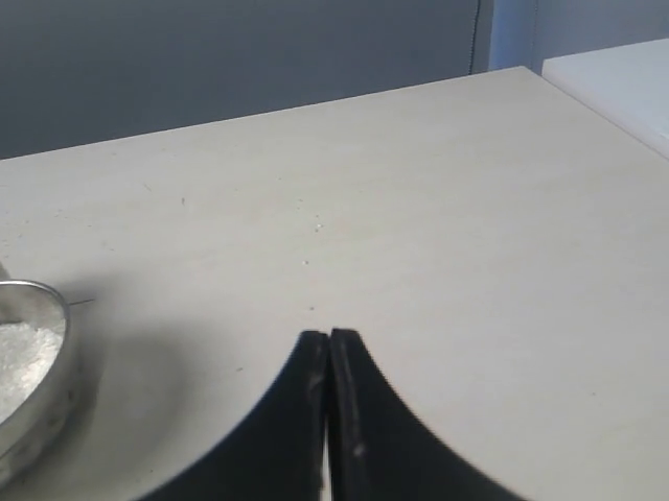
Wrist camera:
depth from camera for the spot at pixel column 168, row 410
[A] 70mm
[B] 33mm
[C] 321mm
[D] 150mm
[C]
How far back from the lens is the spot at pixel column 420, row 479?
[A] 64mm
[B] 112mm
[A]
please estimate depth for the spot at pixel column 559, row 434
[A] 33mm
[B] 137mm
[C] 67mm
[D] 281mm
[D]
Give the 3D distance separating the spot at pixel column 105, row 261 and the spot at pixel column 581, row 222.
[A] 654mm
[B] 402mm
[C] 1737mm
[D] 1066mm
[B]
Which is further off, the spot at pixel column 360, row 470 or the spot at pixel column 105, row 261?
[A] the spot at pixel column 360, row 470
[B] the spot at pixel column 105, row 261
[B]
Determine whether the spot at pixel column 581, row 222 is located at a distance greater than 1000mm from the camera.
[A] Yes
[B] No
[B]
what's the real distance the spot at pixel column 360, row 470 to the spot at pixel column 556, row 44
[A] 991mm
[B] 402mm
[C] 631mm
[A]
